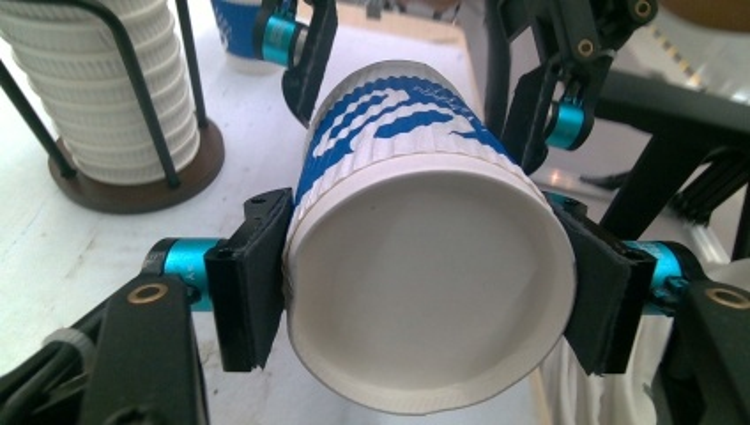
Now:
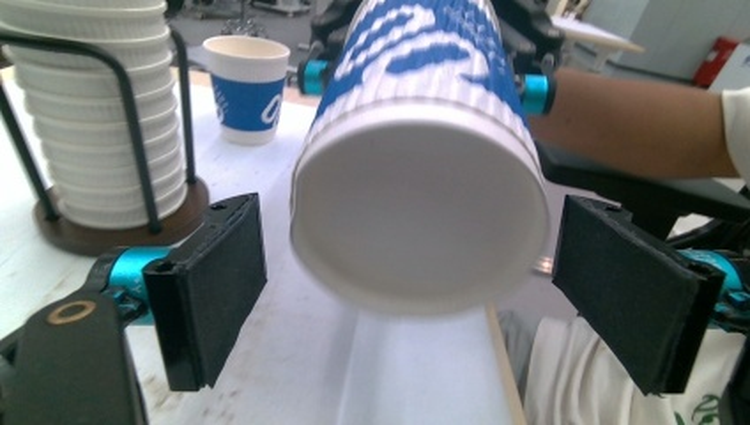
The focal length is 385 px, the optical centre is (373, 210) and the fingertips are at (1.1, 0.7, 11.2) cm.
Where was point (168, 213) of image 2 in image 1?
[184, 165]
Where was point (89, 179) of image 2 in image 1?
[99, 138]
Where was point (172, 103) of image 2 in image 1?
[175, 47]
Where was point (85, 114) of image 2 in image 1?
[84, 71]
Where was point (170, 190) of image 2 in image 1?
[184, 141]
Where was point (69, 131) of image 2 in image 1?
[70, 89]
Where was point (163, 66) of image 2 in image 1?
[160, 7]
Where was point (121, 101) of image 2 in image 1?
[120, 55]
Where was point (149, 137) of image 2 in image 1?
[155, 90]
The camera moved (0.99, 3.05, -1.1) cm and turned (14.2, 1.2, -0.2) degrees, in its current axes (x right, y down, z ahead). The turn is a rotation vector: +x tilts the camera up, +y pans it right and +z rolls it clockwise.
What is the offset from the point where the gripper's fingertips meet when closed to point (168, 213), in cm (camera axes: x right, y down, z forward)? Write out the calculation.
In image 1: (184, 165)
Lens distortion: small
Without the rotation = (184, 165) rotated by (-14.2, -1.2, 0.2) degrees = (174, 260)
Shift in y = 260 - 213 = 47 px
Pixels from centre = 260 - 210 = 50 px
Depth = (focal length * move down - pixels from centre * move ahead) / shift = (385 * 3.05 - 50 * (-1.1)) / 47 = (1174.25 - (-55)) / 47 = 1229.25 / 47 = 26.2 cm
Right of the camera: about -14.1 cm
Down from the camera: about 0.2 cm
From the fingertips = (right, down, depth) - fingertips = (-14.1, 0.2, 26.2) - (1.1, 0.7, 11.2) = (-15.2, -0.5, 15.0) cm
If I closed now, would that point be between the fingertips? no
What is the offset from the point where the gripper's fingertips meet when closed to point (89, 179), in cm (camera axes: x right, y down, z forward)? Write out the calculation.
In image 1: (99, 138)
Lens distortion: small
Without the rotation = (99, 138) rotated by (-14.2, -1.2, 0.2) degrees = (91, 233)
Shift in y = 233 - 179 = 54 px
Pixels from centre = 233 - 210 = 23 px
Depth = (focal length * move down - pixels from centre * move ahead) / shift = (385 * 3.05 - 23 * (-1.1)) / 54 = (1174.25 - (-25.3)) / 54 = 1199.55 / 54 = 22.2 cm
Right of the camera: about -16.6 cm
Down from the camera: about -1.8 cm
From the fingertips = (right, down, depth) - fingertips = (-16.6, -1.8, 22.2) - (1.1, 0.7, 11.2) = (-17.7, -2.5, 11.0) cm
If I closed now, would that point be between the fingertips? no
